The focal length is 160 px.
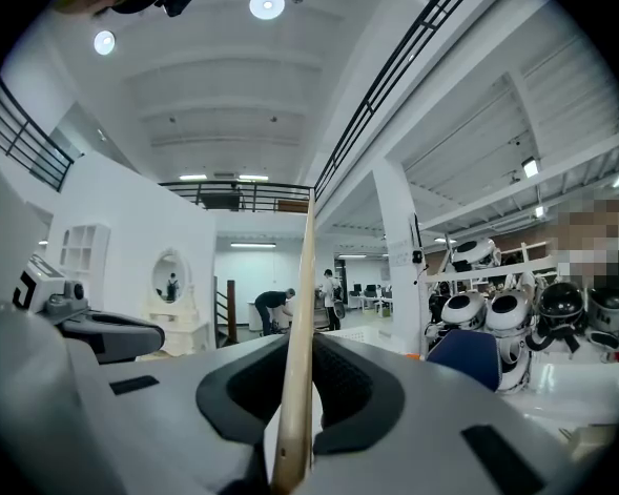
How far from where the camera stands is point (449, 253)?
1.29 m

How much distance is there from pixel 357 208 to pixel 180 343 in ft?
10.99

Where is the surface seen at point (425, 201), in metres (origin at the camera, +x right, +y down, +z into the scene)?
(2.158, -0.880, 2.545)

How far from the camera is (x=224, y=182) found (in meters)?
3.45

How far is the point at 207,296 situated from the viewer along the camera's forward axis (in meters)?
1.58

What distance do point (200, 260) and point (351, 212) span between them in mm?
2836

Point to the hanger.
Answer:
[303,286]

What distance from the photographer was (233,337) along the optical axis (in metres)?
2.70

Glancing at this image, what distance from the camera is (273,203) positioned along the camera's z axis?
12.212ft

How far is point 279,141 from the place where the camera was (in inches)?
180.16

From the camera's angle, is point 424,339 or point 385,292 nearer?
point 424,339

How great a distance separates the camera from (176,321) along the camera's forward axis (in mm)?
1298

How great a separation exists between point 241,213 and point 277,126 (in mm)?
2992

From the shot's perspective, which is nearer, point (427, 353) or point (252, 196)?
point (427, 353)

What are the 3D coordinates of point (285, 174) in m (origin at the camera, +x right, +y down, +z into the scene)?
(-0.984, -2.989, 6.176)

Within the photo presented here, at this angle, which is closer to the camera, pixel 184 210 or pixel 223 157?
pixel 184 210

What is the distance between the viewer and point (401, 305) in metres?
1.19

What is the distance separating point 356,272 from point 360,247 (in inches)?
37.52
